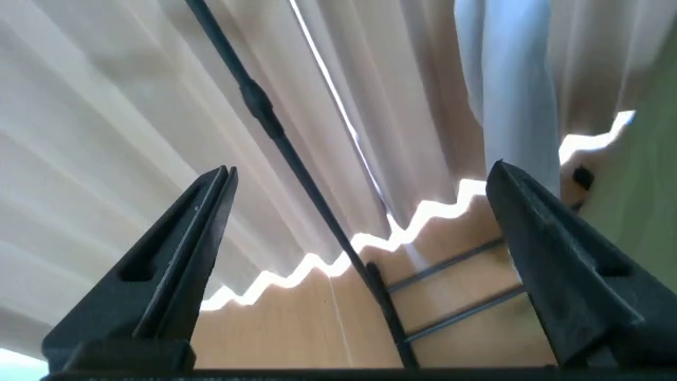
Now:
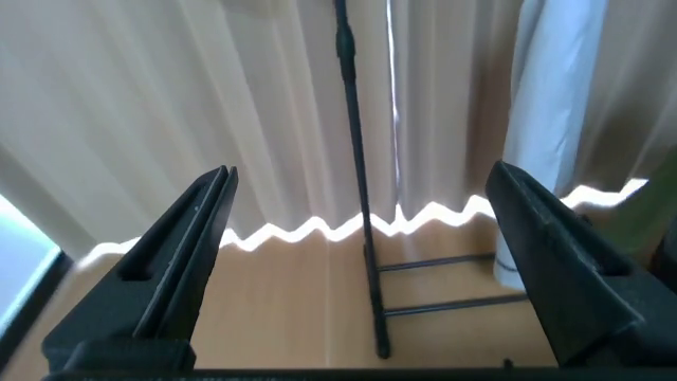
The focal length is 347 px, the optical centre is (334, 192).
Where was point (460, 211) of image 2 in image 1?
[455, 201]
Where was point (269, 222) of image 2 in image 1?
[263, 270]
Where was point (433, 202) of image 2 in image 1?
[424, 201]
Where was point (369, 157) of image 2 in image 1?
[341, 182]
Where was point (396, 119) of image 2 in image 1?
[356, 137]
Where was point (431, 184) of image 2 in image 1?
[415, 184]
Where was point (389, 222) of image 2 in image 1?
[386, 237]
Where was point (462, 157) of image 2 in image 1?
[437, 151]
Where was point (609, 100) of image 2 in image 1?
[571, 46]
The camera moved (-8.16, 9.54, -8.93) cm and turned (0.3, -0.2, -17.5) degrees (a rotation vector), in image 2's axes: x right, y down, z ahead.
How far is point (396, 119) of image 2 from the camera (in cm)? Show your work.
Match in image 1: (356, 137)
Lens distortion: small
With the camera's turn undone = (356, 137) rotated by (-0.3, 0.2, 17.5) degrees = (372, 148)
Parallax in y = 148 - 119 = 29 px
Pixels from centre = 148 - 192 = -44 px
Depth = (focal length × move down - pixels from centre × move ahead) / parallax = (347 × 9.54 - (-44) × (-8.93)) / 29 = (3310.38 - 392.92) / 29 = 2917.46 / 29 = 100.6 cm
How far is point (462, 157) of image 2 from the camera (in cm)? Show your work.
Match in image 1: (437, 151)
Lens distortion: small
With the camera's turn undone = (437, 151) rotated by (-0.3, 0.2, 17.5) degrees = (446, 186)
Parallax in y = 186 - 157 = 29 px
Pixels from centre = 186 - 192 = -6 px
Depth = (focal length × move down - pixels from centre × move ahead) / parallax = (347 × 9.54 - (-6) × (-8.93)) / 29 = (3310.38 - 53.58) / 29 = 3256.8 / 29 = 112.3 cm
